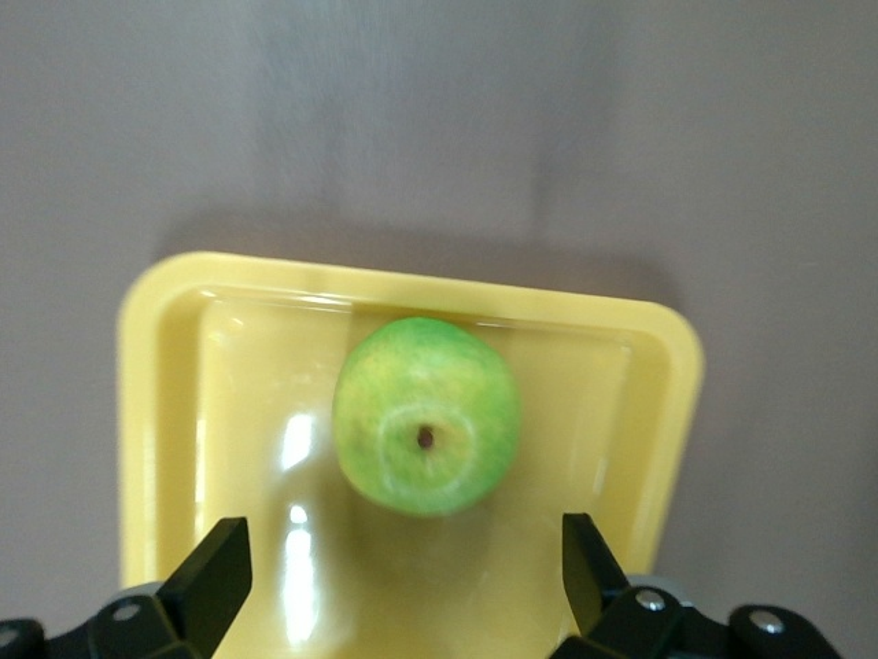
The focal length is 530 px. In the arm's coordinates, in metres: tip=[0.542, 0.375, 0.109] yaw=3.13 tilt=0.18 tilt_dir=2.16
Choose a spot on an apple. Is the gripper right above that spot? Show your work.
Apple: pixel (427, 434)
Where the gripper would land: (401, 456)
Gap right in the image ≈ 0.010 m
Gap up in the image ≈ 0.008 m
Image right, in the arm's axes = (cos(yaw), sin(yaw)) = (cos(3.13), sin(3.13)) = (-1.000, 0.012)
Image up, in the arm's axes = (-sin(yaw), cos(yaw)) = (-0.012, -1.000)
Move = gap right · image right + gap up · image up = 0.010 · (-1.000, 0.012) + 0.008 · (-0.012, -1.000) = (-0.010, -0.008) m
Goal = tip + move = (0.542, 0.375) + (-0.010, -0.008) = (0.532, 0.367) m
Length of the move = √((-0.010)² + (-0.008)²) = 0.013 m
Lined up (within 0.02 m)? 0.013 < 0.02, so yes
